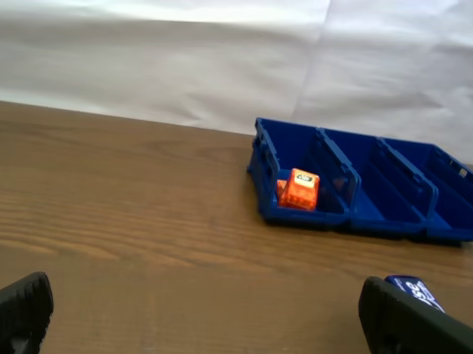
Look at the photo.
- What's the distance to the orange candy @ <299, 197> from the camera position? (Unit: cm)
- Roughly 38.5 centimetres from the viewpoint.
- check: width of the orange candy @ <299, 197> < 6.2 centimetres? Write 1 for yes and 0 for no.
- 1
